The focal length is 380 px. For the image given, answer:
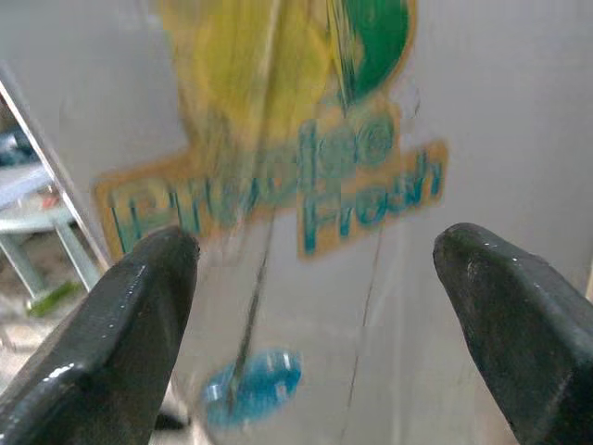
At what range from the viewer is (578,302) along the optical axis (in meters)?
0.063

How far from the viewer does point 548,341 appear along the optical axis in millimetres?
60

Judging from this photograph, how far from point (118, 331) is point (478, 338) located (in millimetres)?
73

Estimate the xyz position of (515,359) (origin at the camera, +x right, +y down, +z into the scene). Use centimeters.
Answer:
(4.1, 2.6, 7.0)

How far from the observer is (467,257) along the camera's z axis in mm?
88

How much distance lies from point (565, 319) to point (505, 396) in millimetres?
24

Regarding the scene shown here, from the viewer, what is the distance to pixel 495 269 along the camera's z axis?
7.6cm

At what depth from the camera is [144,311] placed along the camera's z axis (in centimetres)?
6.6

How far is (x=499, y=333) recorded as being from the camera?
74 mm

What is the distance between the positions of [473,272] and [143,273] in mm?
70

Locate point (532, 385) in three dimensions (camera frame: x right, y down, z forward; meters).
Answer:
(0.041, 0.029, 0.065)

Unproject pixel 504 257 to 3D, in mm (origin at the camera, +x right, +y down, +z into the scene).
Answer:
(42, 8, 77)

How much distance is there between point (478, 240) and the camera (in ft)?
0.289

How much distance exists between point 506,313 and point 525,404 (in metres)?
0.016

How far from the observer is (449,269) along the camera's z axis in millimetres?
96

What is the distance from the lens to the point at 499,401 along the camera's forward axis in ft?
0.256
